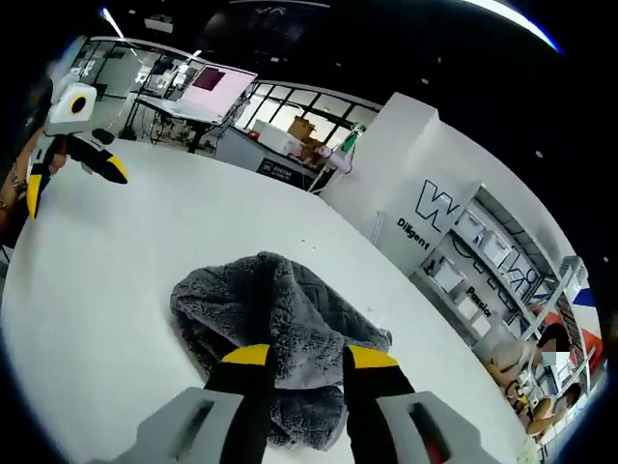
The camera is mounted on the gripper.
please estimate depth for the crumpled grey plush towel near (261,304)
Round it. About 14cm
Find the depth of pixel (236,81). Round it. About 57cm
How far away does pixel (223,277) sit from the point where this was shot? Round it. About 15cm
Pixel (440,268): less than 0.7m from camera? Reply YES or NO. NO
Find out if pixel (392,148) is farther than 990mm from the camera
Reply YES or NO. YES
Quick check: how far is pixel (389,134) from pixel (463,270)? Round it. About 202cm
